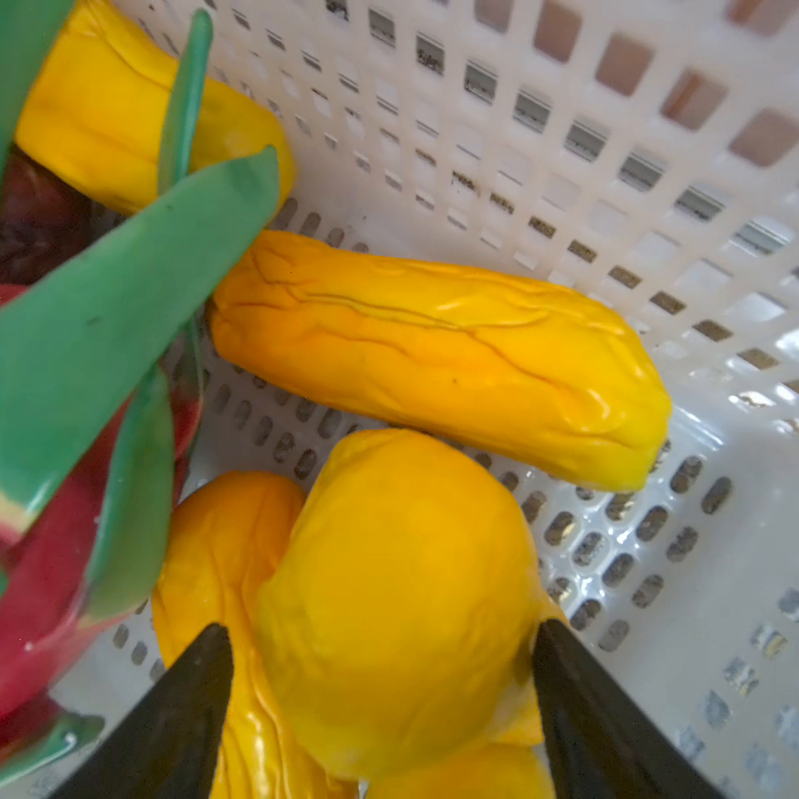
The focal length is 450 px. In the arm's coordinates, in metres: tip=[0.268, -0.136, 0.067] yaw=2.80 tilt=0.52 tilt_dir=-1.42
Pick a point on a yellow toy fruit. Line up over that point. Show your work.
Yellow toy fruit: pixel (403, 600)
Where the gripper would land: (373, 646)
Offset right in the picture ≈ 0.008 m
Offset up in the picture ≈ 0.013 m
Picture right, in the arm's axes = (cos(yaw), sin(yaw)) = (cos(2.80), sin(2.80)) = (-0.942, 0.335)
Picture up, in the arm's axes = (-sin(yaw), cos(yaw)) = (-0.335, -0.942)
Move = offset right · picture right + offset up · picture up = 0.008 · (-0.942, 0.335) + 0.013 · (-0.335, -0.942) = (-0.012, -0.010) m
New position = tip + move = (0.268, -0.136) + (-0.012, -0.010) = (0.256, -0.146) m
Length of the move = √((-0.012)² + (-0.010)²) = 0.016 m
Lined up to begin with (within 0.02 m)? 0.016 < 0.02, so yes
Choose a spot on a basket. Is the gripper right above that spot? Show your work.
Basket: pixel (772, 170)
Where the gripper would land: (373, 646)
Offset right in the picture ≈ 0.064 m
Offset up in the picture ≈ 0.081 m
Picture right, in the arm's axes = (cos(yaw), sin(yaw)) = (cos(2.80), sin(2.80)) = (-0.942, 0.335)
Picture up, in the arm's axes = (-sin(yaw), cos(yaw)) = (-0.335, -0.942)
Move = offset right · picture right + offset up · picture up = 0.064 · (-0.942, 0.335) + 0.081 · (-0.335, -0.942) = (-0.087, -0.055) m
New position = tip + move = (0.268, -0.136) + (-0.087, -0.055) = (0.181, -0.191) m
Length of the move = √((-0.087)² + (-0.055)²) = 0.103 m
Lined up (within 0.02 m)? 0.103 ≥ 0.02, so no
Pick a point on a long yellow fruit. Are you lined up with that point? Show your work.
Long yellow fruit: pixel (88, 131)
Where the gripper would land: (373, 646)
Offset right in the picture ≈ -0.074 m
Offset up in the picture ≈ 0.113 m
Picture right, in the arm's axes = (cos(yaw), sin(yaw)) = (cos(2.80), sin(2.80)) = (-0.942, 0.335)
Picture up, in the arm's axes = (-sin(yaw), cos(yaw)) = (-0.335, -0.942)
Move = offset right · picture right + offset up · picture up = -0.074 · (-0.942, 0.335) + 0.113 · (-0.335, -0.942) = (0.032, -0.131) m
New position = tip + move = (0.268, -0.136) + (0.032, -0.131) = (0.300, -0.267) m
Length of the move = √(0.032² + (-0.131)²) = 0.135 m
Lined up (within 0.02 m)? 0.135 ≥ 0.02, so no
